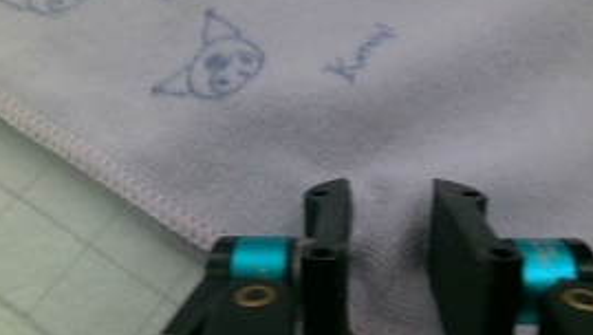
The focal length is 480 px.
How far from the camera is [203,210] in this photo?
0.334ft

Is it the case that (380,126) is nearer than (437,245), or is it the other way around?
(437,245)

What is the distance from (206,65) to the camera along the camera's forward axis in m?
0.13

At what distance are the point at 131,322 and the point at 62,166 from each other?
47 mm

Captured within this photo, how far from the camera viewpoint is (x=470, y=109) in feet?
0.39

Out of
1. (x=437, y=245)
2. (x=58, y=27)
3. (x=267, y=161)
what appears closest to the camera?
(x=437, y=245)

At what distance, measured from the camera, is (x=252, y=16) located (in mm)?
140

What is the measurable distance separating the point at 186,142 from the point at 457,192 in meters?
0.06

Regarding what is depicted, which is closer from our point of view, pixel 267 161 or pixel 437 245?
pixel 437 245

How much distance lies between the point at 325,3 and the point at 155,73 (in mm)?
54

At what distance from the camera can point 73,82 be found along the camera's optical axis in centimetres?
12.5

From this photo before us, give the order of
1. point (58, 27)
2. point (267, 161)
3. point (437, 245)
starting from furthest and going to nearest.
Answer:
point (58, 27) → point (267, 161) → point (437, 245)

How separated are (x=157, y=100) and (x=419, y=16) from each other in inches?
3.08

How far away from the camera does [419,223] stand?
97mm

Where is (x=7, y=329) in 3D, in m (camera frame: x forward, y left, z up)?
(0.110, 0.063, -0.036)

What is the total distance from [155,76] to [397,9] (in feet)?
0.24

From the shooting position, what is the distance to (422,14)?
0.14 meters

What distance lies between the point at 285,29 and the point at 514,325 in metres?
0.10

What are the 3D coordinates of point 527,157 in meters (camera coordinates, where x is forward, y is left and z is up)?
(0.107, -0.054, 0.002)

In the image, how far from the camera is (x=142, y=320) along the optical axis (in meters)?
0.11

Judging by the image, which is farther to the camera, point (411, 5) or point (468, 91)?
point (411, 5)

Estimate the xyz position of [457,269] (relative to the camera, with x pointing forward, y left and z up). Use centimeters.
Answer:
(7.9, -2.8, -1.8)

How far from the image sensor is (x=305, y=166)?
0.360 ft
